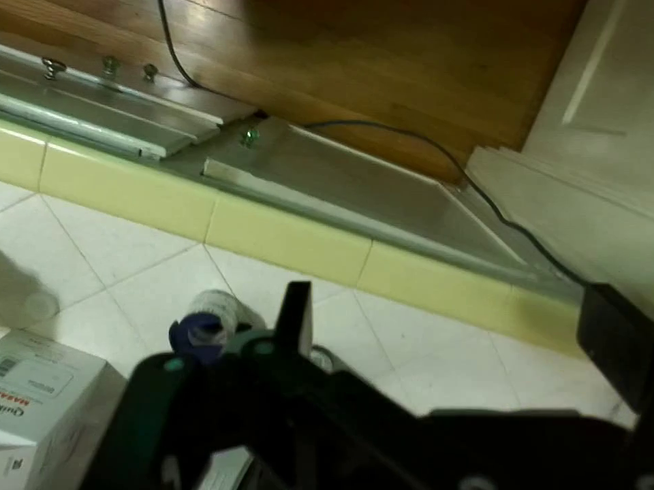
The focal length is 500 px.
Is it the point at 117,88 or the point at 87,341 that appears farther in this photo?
the point at 117,88

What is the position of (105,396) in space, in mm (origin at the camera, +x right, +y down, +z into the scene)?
(-235, 162, 544)

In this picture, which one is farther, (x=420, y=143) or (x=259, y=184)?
(x=420, y=143)

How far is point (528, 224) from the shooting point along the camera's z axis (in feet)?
3.213

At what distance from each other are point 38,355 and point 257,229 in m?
0.244

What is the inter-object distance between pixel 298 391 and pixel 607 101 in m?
1.146

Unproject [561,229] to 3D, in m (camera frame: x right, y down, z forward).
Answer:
(0.426, -0.029, 0.892)

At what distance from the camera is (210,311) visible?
0.461m

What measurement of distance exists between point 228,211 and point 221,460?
0.232m

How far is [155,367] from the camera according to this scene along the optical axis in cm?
10.8

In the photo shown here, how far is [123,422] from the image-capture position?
9.2 cm

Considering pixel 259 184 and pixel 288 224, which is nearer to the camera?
pixel 288 224

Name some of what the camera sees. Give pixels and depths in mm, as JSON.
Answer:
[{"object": "table", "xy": [121, 252], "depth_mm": 495}]

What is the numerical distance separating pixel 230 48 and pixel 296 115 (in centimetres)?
23.4

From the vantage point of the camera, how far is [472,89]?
52.31 inches

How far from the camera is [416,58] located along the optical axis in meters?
1.303

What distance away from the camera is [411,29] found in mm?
1281

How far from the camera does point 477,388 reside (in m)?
0.546
